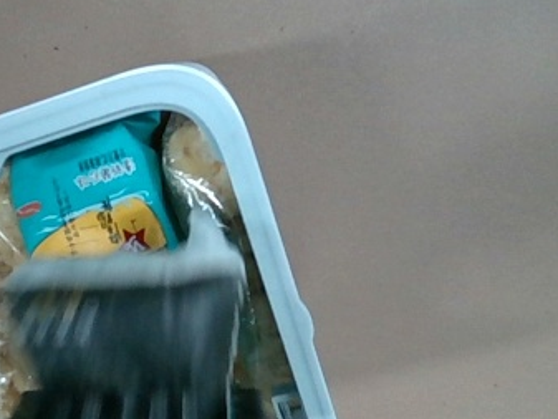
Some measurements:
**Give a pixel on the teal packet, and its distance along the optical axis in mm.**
(88,204), 177 mm

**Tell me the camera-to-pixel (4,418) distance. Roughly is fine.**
209 mm

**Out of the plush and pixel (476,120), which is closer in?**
I don't see the plush anywhere in the frame.

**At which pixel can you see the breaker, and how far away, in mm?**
I can't find the breaker in this picture.

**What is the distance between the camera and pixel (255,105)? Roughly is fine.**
273 mm

